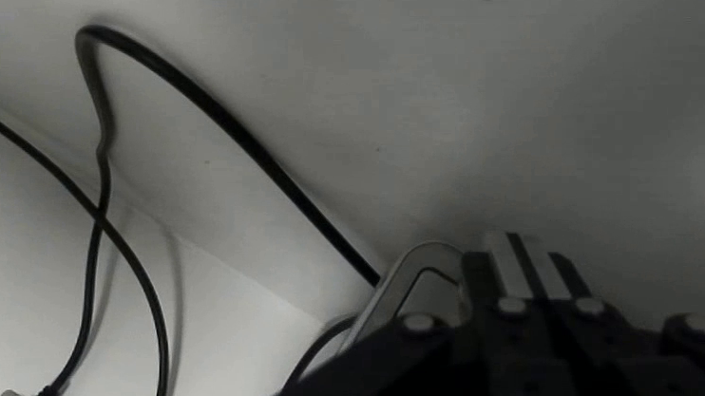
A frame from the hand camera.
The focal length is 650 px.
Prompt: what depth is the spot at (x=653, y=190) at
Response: 6.8 inches

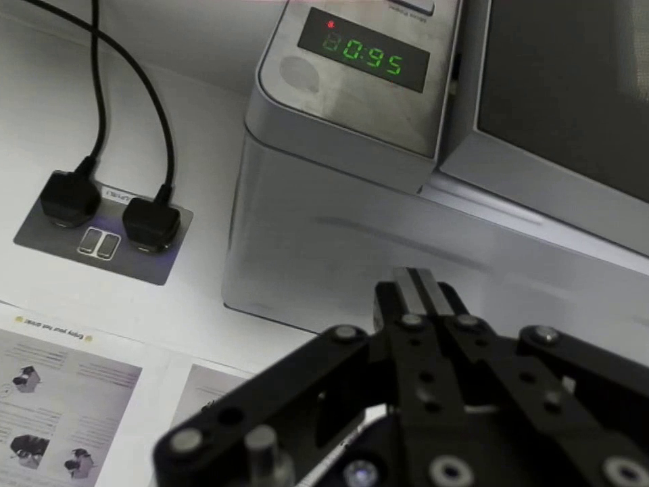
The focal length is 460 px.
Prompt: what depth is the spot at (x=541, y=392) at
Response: 3.6 inches

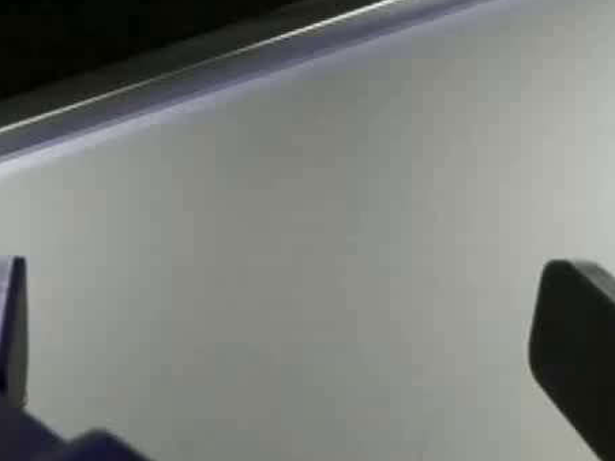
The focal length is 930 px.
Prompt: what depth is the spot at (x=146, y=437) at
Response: 13.0 inches

